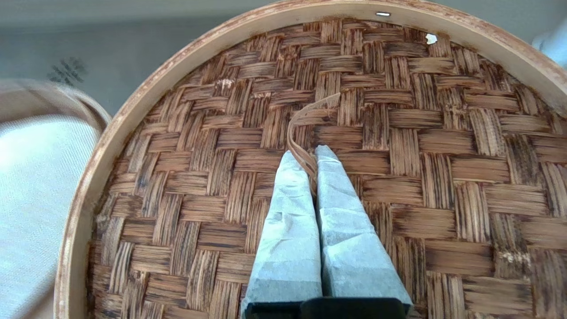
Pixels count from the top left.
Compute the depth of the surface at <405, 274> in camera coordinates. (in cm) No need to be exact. Estimated at 13 cm.
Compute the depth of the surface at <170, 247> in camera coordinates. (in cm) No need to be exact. Estimated at 15 cm.
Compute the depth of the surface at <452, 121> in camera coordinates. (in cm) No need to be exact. Estimated at 16 cm.
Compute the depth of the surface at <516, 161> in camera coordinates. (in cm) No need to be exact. Estimated at 14 cm.
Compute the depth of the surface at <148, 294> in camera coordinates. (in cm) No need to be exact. Estimated at 15 cm.
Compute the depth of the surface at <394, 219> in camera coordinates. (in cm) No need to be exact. Estimated at 14 cm.
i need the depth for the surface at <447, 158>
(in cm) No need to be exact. Approximately 15 cm.
